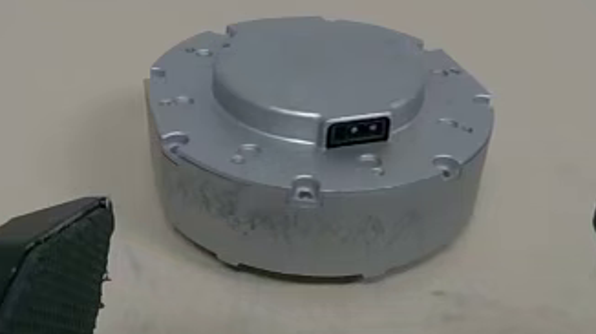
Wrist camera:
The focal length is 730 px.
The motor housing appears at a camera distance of 18 cm.
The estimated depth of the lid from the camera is 19 cm.
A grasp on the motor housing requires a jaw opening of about 8 cm.
